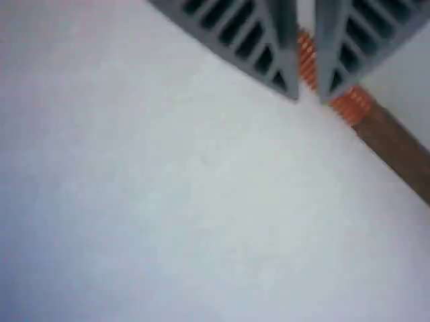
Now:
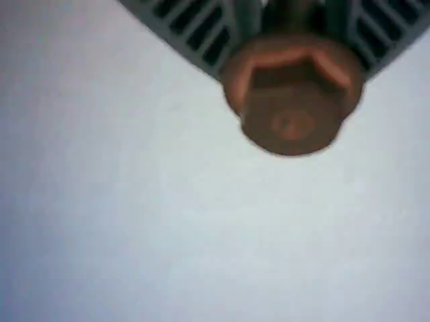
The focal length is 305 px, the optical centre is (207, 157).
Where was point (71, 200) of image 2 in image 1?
[48, 181]
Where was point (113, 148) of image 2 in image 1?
[117, 107]
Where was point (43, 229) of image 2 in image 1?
out of view
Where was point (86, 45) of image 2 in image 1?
out of view
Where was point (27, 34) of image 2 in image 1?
out of view
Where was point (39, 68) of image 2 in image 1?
[30, 14]
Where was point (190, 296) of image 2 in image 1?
out of view
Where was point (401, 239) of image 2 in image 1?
out of view
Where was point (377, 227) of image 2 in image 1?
out of view
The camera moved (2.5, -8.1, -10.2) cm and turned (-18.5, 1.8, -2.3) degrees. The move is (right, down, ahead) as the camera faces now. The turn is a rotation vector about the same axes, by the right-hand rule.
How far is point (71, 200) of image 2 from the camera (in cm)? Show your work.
Match in image 1: (48, 181)
Lens distortion: small
With the camera's turn undone = (48, 181) rotated by (18.5, -1.8, 2.3) degrees = (31, 73)
Shift in y = 73 − 200 = -127 px
Pixels from centre = 73 − 157 = -84 px
Depth = (focal length × move down − pixels from centre × move ahead) ÷ shift = (305 × (-8.1) − (-84) × (-10.2)) ÷ (-127) = (-2470.5 − 856.8) ÷ (-127) = -3327.3 ÷ (-127) = 26.2 cm
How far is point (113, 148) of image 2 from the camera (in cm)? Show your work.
Match in image 1: (117, 107)
Lens distortion: small
With the camera's turn undone = (117, 107) rotated by (18.5, -1.8, 2.3) degrees = (100, -10)
Shift in y = -10 − 148 = -158 px
Pixels from centre = -10 − 157 = -167 px
Depth = (focal length × move down − pixels from centre × move ahead) ÷ shift = (305 × (-8.1) − (-167) × (-10.2)) ÷ (-158) = (-2470.5 − 1703.4) ÷ (-158) = -4173.9 ÷ (-158) = 26.4 cm
